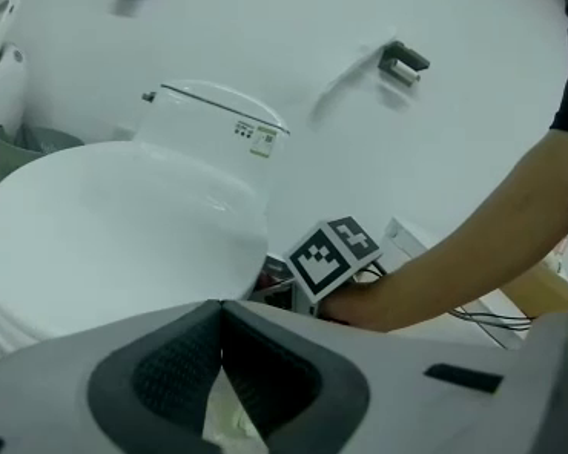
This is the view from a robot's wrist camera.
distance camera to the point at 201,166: 47 centimeters
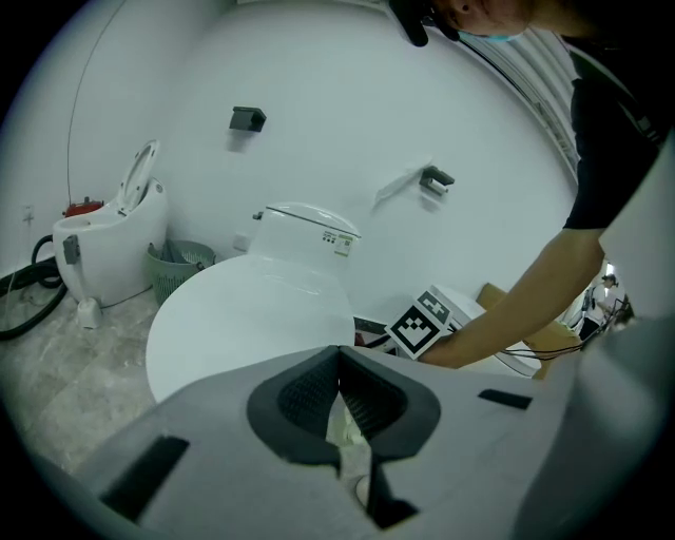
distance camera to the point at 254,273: 36 centimeters
